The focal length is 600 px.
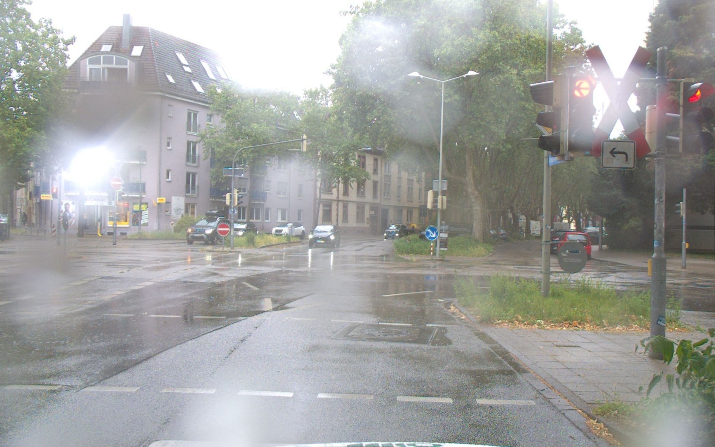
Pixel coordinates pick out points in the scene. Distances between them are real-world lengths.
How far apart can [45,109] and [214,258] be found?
1630cm

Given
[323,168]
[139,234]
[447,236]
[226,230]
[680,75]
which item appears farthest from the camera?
[323,168]

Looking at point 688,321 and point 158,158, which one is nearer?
point 688,321

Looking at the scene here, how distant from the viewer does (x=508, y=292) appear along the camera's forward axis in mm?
10998

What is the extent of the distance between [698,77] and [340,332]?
17.6ft

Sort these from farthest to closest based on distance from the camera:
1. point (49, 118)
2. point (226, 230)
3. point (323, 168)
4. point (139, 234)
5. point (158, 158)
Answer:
point (323, 168) > point (158, 158) > point (139, 234) > point (49, 118) > point (226, 230)

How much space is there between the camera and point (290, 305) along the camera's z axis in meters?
10.5

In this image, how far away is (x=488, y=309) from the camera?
30.8 feet

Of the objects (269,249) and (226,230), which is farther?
(269,249)

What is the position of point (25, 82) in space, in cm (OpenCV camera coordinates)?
(-2031, -783, 3609)

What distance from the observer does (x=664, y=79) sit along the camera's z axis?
6.97 m

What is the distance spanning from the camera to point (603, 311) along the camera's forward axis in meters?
9.58

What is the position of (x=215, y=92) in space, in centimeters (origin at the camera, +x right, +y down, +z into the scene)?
(-1341, -1098, 5441)

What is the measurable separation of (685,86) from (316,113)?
5839 centimetres

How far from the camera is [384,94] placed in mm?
34429

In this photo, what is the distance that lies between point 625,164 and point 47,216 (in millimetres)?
61436

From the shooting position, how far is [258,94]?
5386cm

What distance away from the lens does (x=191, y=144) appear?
56079 millimetres

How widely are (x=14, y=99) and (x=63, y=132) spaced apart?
321 cm

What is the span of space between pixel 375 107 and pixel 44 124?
784 inches

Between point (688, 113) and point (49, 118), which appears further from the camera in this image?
point (49, 118)

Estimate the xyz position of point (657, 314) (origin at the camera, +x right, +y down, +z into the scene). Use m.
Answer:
(4.75, 1.45, 9.71)

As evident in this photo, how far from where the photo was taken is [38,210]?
228 ft
